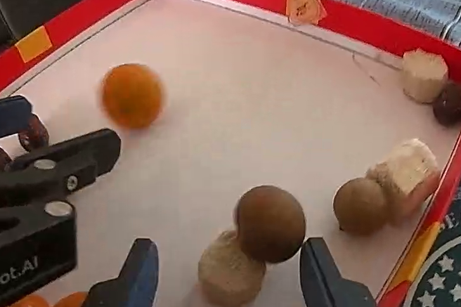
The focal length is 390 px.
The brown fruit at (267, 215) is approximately 21 mm in width.
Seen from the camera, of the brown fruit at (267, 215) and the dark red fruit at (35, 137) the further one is the dark red fruit.
